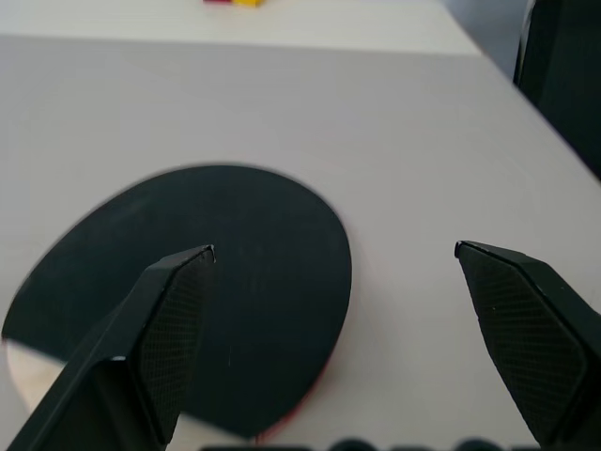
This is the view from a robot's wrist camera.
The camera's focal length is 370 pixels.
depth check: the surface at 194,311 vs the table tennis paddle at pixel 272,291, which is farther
the table tennis paddle at pixel 272,291
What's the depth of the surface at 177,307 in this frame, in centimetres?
approximately 7.5 centimetres
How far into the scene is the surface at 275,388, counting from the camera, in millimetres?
approximately 154 millimetres
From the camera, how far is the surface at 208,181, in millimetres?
approximately 255 millimetres
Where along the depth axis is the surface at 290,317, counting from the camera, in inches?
approximately 6.9 inches
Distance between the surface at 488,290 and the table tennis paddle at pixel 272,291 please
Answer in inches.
approximately 4.5 inches
